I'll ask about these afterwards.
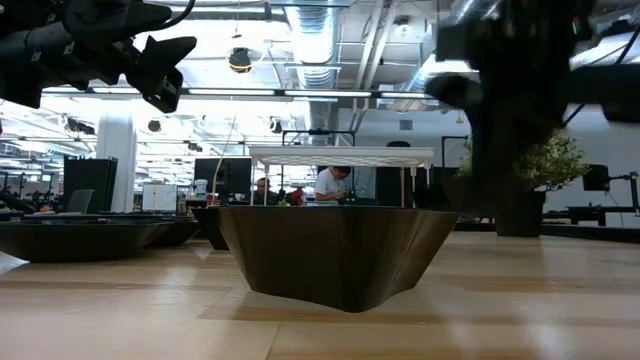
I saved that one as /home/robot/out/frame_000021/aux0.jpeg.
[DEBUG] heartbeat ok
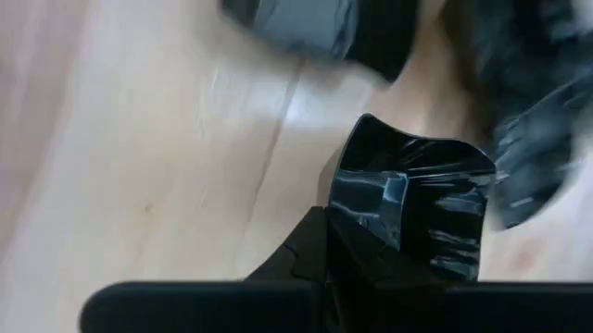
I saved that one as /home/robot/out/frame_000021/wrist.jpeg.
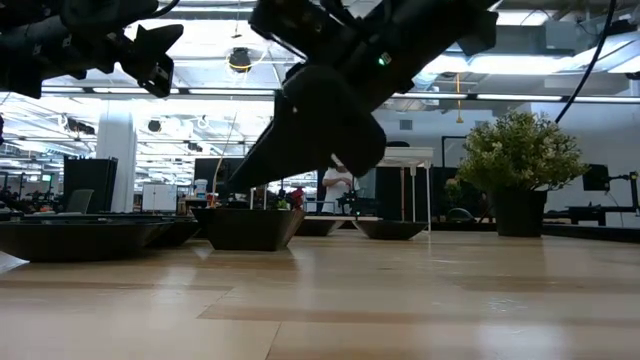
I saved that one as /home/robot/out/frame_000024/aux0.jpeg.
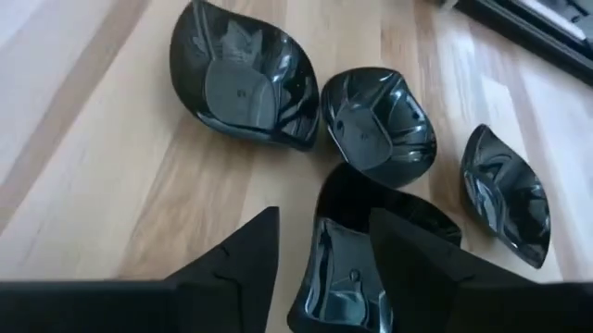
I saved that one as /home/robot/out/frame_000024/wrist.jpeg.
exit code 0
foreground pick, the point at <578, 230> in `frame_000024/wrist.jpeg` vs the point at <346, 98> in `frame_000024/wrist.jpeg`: The point at <346, 98> in `frame_000024/wrist.jpeg`.
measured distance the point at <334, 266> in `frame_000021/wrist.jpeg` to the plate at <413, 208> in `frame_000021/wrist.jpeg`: 7 cm.
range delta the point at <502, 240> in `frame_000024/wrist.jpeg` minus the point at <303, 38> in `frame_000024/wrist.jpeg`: -4 cm.
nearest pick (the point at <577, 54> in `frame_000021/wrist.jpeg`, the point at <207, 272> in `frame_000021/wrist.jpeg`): The point at <207, 272> in `frame_000021/wrist.jpeg`.
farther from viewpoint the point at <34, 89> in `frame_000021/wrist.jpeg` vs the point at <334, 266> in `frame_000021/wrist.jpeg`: The point at <34, 89> in `frame_000021/wrist.jpeg`.
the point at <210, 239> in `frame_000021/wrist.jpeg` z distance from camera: 16 cm.
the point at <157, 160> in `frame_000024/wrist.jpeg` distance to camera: 16 cm.
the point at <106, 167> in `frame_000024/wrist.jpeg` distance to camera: 15 cm.
